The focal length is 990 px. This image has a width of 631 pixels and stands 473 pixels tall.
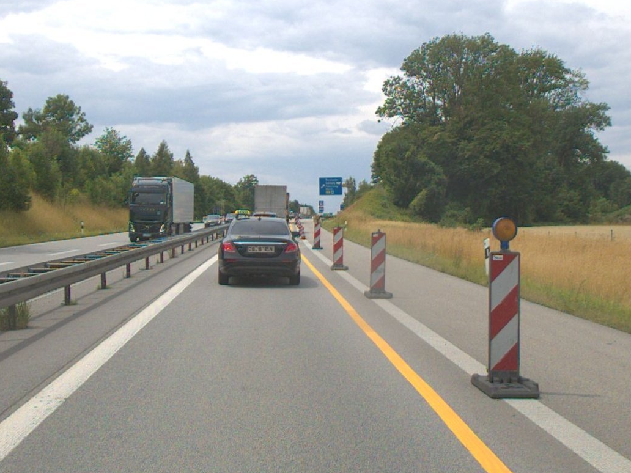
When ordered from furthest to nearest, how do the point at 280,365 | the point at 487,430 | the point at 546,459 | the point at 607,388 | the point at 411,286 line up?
the point at 411,286 → the point at 280,365 → the point at 607,388 → the point at 487,430 → the point at 546,459

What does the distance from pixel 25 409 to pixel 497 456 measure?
12.0 ft

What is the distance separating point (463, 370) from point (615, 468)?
141 inches

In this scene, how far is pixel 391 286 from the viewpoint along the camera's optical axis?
21.3 meters

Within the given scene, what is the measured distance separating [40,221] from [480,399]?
227ft

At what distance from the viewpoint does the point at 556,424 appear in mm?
7528

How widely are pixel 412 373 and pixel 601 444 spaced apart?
3164 mm

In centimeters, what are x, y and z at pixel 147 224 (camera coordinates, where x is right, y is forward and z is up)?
(-1060, 6162, 71)

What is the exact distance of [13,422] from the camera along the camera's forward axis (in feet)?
23.8

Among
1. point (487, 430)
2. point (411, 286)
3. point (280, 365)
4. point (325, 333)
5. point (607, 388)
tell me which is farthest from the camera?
point (411, 286)

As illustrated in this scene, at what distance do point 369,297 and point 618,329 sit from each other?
5.96m

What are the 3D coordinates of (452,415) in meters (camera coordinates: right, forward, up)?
(1.07, 7.83, -1.33)

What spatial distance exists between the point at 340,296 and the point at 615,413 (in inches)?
442

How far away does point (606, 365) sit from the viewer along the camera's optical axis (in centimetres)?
1049

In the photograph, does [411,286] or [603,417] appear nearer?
[603,417]

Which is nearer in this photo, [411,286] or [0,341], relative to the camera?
[0,341]

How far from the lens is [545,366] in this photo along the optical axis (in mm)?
10439

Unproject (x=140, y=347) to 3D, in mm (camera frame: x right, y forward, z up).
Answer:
(-2044, 11483, -1234)

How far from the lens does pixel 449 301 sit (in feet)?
59.1

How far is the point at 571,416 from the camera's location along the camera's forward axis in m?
7.79

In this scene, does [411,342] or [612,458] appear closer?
[612,458]

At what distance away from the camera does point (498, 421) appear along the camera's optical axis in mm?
7514

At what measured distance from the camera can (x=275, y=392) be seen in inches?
339
